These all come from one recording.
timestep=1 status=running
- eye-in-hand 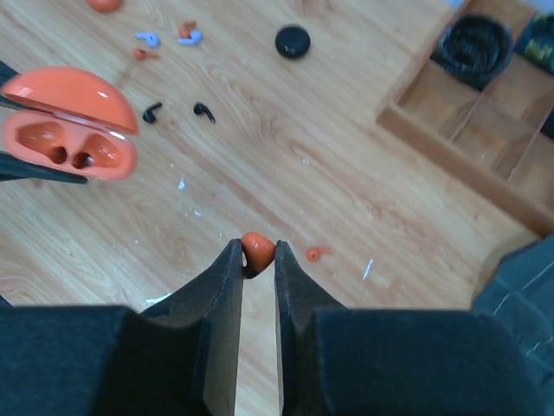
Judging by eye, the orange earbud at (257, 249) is 13.7 centimetres from the camera.
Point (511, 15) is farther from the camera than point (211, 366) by 41.7 centimetres.
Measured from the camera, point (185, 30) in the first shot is 45.6 centimetres away.
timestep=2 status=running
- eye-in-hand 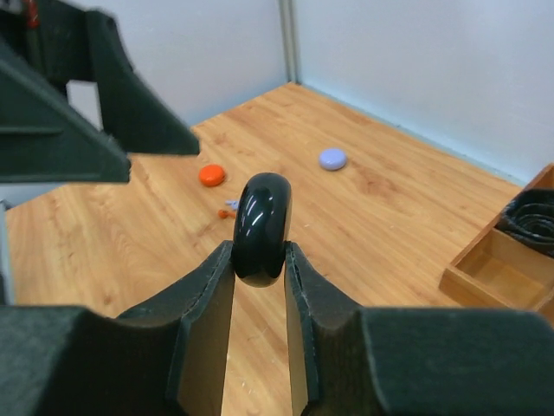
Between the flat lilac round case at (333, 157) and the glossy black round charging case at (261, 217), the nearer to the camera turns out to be the glossy black round charging case.
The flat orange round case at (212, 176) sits 60.8 centimetres from the camera.
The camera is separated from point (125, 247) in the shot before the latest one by 39.7 centimetres.
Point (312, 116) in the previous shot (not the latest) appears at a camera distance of 45.5 centimetres.
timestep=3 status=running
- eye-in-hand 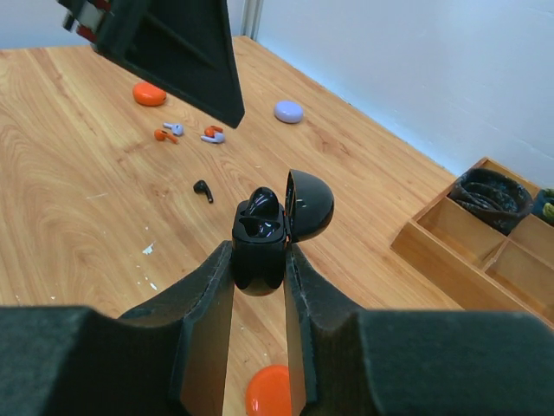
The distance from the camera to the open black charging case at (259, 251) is 12.2 centimetres.
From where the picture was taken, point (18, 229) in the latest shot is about 31.4 centimetres away.
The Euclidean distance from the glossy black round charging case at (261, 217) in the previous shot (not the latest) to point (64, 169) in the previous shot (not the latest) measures 10.2 centimetres.
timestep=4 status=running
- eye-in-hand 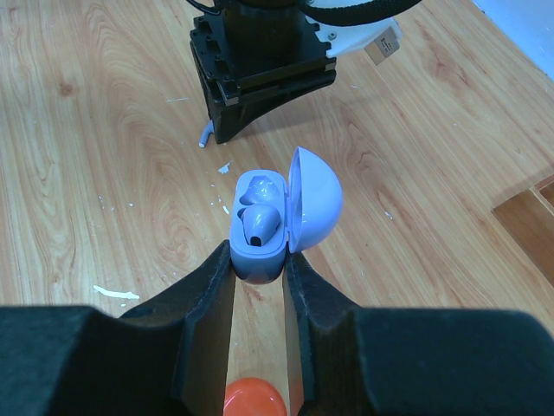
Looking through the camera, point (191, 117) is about 33.2 centimetres away.
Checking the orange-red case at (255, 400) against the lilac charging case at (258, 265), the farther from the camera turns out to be the orange-red case.
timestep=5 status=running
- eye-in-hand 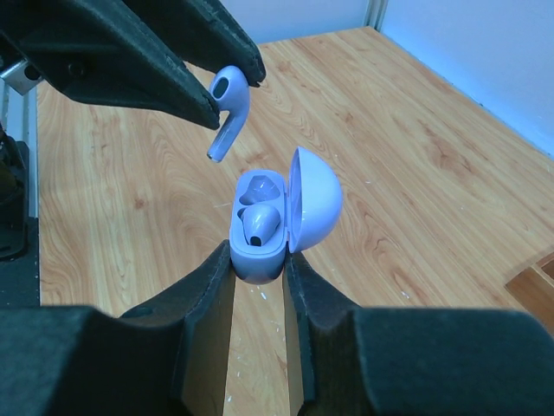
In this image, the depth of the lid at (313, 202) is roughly 11.1 centimetres.
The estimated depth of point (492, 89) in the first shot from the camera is 47.6 centimetres.
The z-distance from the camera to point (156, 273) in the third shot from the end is 31.2 centimetres.
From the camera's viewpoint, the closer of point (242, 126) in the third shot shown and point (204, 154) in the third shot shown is point (204, 154) in the third shot shown.
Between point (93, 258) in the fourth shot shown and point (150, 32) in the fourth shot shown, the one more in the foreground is point (93, 258) in the fourth shot shown.
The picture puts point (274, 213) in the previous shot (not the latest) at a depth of 12.2 centimetres.
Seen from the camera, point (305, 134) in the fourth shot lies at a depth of 34.6 centimetres.
